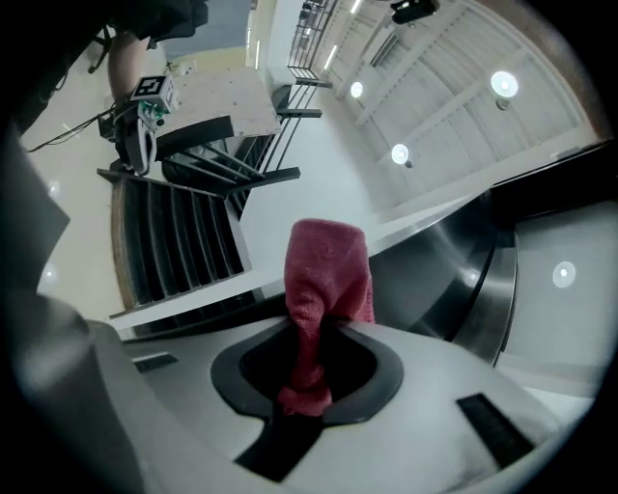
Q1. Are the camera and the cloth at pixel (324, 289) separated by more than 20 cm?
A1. no

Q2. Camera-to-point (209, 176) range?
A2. approximately 156 cm

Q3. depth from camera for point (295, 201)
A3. approximately 341 cm

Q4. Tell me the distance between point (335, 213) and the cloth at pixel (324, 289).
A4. approximately 372 cm

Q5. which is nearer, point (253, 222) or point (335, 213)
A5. point (253, 222)

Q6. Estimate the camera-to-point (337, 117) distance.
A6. approximately 418 cm

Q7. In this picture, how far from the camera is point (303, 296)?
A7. approximately 9 cm

